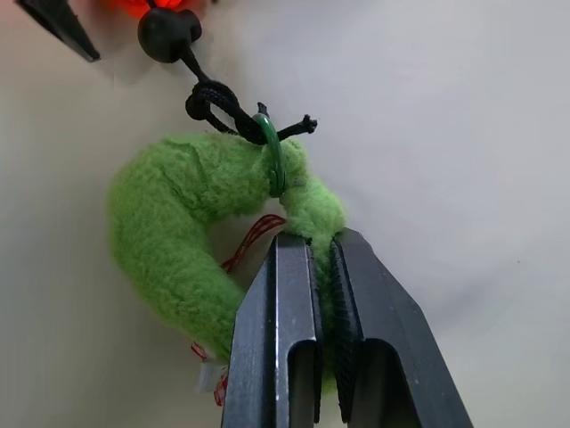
- Distance between pixel 214,329 and the fuzzy green pompom at pixel 191,237 please
- 0.024 m.
- Is the distance from the camera to pixel 463,279 smaller than the distance from the camera to pixel 214,329?
- No.
- At what distance from the camera does the fuzzy green pompom at pixel 191,237 appear?
- 0.090 m.
- How far does pixel 357,252 sit from pixel 463,277?
- 0.047 m.
- depth from camera for pixel 463,277
- 0.104 m.
- How far is pixel 238,23 from me, looking through this camera?
- 0.134 m.
- Tell me the distance from the viewpoint to pixel 357,252.
- 0.078 m.
